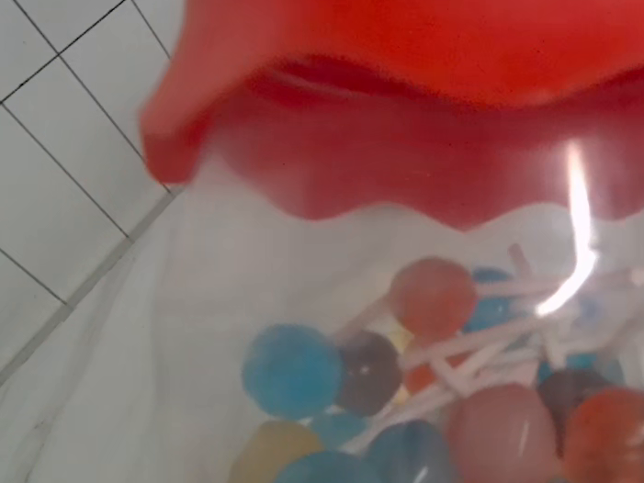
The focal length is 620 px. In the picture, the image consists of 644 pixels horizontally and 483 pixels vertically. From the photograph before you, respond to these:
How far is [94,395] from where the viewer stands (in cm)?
50.4

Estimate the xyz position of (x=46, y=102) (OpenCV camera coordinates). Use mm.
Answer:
(-207, -101, 576)

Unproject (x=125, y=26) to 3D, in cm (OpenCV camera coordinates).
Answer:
(-15.6, -17.1, 60.5)

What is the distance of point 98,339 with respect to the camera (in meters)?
0.54

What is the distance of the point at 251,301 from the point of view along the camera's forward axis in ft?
0.22

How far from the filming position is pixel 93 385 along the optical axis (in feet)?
1.68

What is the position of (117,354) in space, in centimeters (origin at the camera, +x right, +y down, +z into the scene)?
(-14.6, 8.3, 52.1)

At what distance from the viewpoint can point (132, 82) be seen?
2.034 ft

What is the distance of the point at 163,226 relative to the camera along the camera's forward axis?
1.960 ft

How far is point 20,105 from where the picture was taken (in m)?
0.56

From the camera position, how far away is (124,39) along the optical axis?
60.8cm

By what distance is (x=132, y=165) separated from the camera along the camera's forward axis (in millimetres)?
636
